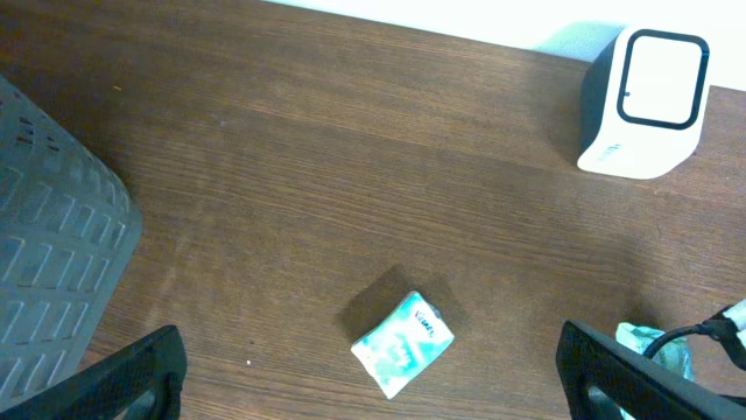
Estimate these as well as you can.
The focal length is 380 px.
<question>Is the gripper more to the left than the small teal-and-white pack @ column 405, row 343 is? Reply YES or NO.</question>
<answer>YES</answer>
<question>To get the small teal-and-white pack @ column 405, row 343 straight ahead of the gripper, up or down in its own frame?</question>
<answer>down</answer>
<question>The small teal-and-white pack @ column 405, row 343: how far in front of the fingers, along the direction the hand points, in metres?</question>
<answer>0.165 metres</answer>
